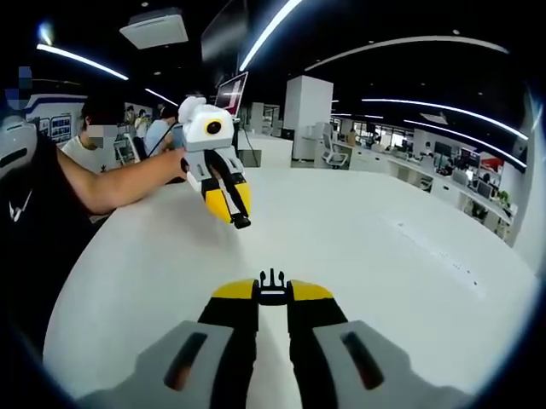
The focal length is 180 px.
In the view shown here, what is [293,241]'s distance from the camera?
0.865 feet

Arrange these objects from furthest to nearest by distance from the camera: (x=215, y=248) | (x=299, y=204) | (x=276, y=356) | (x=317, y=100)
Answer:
1. (x=317, y=100)
2. (x=299, y=204)
3. (x=215, y=248)
4. (x=276, y=356)

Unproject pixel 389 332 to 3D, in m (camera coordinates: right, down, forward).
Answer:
(0.117, 0.128, 0.117)

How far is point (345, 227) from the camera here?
313 millimetres

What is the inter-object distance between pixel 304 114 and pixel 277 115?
1203 millimetres

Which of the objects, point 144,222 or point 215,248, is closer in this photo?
point 215,248

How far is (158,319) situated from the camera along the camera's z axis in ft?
0.391

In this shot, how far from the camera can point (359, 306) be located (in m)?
0.155

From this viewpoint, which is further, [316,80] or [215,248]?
[316,80]

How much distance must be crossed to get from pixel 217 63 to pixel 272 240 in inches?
51.57

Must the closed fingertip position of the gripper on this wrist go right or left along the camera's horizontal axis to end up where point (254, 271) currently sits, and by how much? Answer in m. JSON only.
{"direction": "left", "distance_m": 0.032}

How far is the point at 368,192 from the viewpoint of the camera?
1.721ft

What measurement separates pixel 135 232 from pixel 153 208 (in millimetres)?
91

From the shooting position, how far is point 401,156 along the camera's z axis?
11.965 ft

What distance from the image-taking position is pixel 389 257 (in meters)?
0.229

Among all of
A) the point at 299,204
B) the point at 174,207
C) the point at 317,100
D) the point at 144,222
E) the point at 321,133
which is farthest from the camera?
the point at 317,100

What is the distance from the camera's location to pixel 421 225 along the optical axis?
33.0 centimetres

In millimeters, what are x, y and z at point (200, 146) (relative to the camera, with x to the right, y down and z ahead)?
(-114, -92, 266)

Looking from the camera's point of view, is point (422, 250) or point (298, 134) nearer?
point (422, 250)

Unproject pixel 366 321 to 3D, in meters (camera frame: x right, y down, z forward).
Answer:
(0.095, 0.118, 0.135)

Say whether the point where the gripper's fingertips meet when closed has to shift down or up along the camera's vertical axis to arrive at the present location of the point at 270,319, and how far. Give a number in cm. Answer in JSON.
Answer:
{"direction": "down", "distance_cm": 5.2}

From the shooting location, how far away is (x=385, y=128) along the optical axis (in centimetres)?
449.1

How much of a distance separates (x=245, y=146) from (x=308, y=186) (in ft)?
5.354

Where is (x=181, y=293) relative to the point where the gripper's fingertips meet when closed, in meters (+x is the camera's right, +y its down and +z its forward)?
(-0.106, 0.038, 0.028)

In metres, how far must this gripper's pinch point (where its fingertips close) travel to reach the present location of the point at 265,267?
0.087

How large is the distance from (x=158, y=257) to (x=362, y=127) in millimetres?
5962

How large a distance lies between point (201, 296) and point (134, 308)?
3.09 inches
